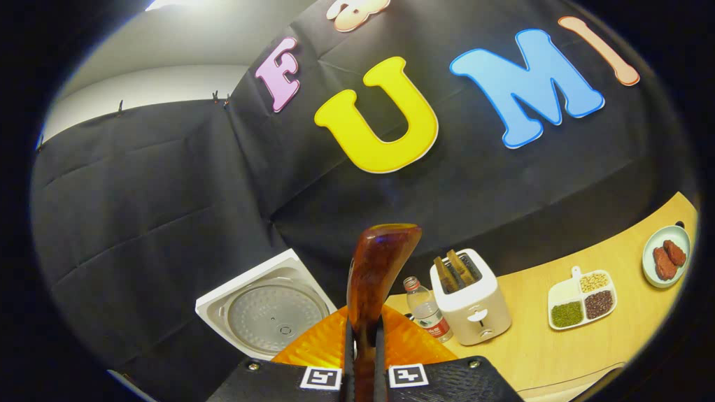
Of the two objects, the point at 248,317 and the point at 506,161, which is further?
the point at 506,161

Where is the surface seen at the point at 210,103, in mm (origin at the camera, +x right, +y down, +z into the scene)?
(-894, -688, 1018)

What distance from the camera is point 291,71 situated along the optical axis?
2.250 ft

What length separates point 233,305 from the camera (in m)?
0.31

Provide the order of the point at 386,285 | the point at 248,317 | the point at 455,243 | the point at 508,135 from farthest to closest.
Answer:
the point at 455,243, the point at 508,135, the point at 248,317, the point at 386,285

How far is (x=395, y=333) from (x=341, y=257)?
2.310 ft

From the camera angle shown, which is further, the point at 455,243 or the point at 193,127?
the point at 193,127

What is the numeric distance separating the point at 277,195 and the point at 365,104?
53.8 cm

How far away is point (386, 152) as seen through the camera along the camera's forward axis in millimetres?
592

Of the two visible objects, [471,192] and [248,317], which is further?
[471,192]

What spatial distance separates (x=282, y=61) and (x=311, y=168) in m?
0.54

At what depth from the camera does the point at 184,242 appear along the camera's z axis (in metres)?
0.69

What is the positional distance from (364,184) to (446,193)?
0.24 meters

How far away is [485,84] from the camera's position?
0.42 m

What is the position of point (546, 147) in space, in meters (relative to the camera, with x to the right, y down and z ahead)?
(0.460, -0.156, 0.389)

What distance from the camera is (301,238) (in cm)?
85.9

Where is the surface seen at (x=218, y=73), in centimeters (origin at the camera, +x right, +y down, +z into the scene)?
(-153.6, -162.5, 172.3)

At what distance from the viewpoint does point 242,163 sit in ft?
3.28

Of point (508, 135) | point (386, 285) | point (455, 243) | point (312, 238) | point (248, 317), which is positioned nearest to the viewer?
point (386, 285)

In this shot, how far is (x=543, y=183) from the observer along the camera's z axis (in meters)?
0.42

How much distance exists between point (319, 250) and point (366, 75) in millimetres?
696

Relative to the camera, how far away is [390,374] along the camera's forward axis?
0.06 meters

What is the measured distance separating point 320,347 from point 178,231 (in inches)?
36.95
